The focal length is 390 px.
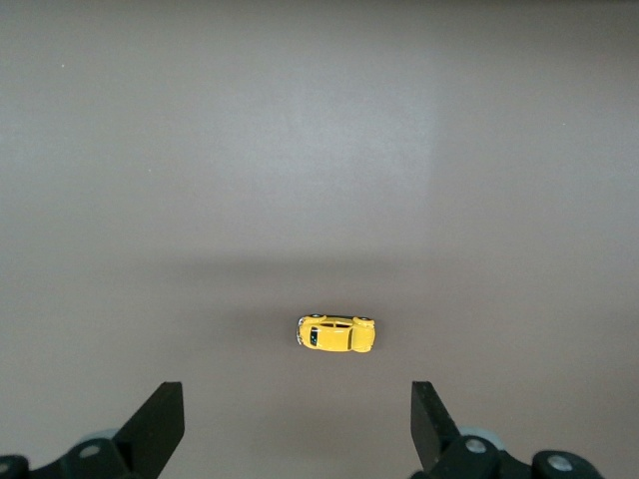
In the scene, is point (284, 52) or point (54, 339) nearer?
point (284, 52)

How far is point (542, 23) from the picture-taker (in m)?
0.511

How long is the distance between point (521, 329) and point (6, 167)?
757 mm

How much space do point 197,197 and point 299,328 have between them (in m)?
0.231

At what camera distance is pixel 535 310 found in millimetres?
563

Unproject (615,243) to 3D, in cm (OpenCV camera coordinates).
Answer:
(42.3, 0.0, 55.3)

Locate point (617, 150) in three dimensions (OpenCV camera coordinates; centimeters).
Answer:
(41.2, -13.1, 53.6)

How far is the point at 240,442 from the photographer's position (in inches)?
22.74

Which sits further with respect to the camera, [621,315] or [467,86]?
[621,315]

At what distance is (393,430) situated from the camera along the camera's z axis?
0.581 metres

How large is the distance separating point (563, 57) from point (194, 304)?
0.611 meters

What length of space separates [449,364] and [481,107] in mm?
369

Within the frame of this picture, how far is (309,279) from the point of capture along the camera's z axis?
550mm

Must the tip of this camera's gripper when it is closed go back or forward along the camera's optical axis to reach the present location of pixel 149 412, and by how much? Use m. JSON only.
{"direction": "back", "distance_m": 0.038}

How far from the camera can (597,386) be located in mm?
580

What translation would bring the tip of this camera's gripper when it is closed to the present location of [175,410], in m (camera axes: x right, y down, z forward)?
(-0.045, 0.001, -0.019)

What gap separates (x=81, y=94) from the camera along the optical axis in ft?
1.668

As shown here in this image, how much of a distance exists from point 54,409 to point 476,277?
646 mm

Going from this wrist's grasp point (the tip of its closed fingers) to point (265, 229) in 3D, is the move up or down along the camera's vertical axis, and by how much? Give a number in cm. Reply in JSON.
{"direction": "up", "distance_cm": 8.3}

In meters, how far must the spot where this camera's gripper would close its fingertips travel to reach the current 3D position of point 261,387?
0.438

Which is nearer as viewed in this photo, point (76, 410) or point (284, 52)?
point (284, 52)

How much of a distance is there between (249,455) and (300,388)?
0.132 m

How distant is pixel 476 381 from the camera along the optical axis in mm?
574

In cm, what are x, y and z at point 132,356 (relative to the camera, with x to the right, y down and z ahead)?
(-27.6, 16.4, 55.7)

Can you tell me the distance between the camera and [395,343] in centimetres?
56.4
